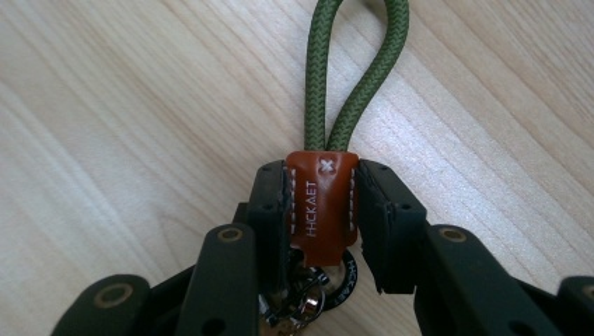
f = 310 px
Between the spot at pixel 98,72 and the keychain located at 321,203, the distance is 10.1 cm.
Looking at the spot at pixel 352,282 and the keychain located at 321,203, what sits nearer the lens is the keychain located at 321,203.
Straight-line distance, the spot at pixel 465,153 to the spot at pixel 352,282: 6.3 cm.
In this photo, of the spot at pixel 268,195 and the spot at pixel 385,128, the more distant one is the spot at pixel 385,128.
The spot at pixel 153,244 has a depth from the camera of 11.7 cm.
